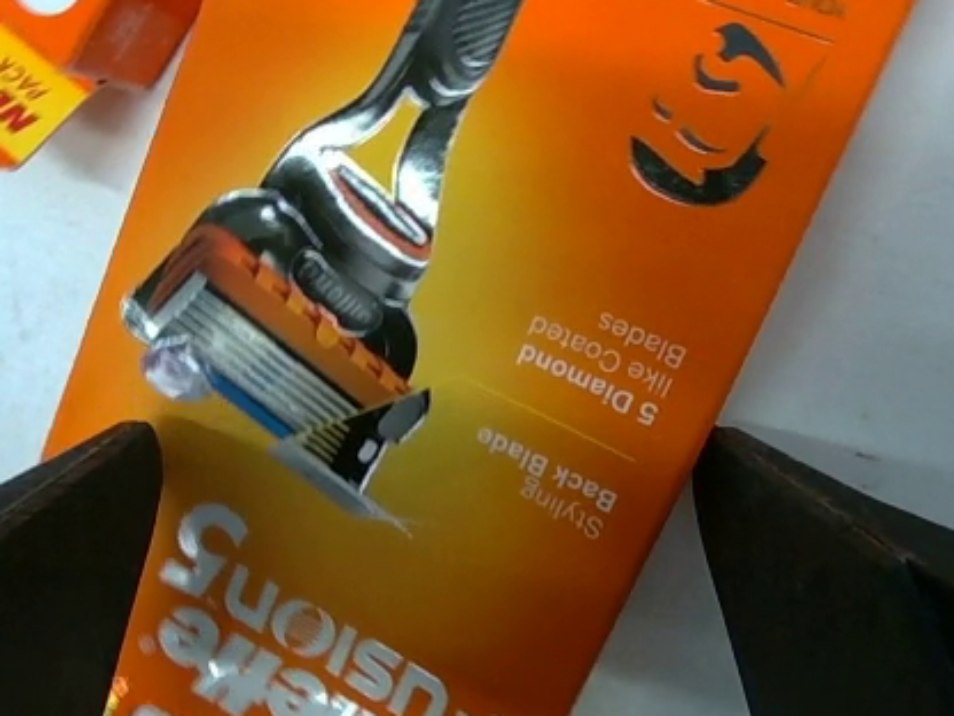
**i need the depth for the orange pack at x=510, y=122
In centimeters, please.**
around 13.1 cm

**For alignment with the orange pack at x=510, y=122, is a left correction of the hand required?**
no

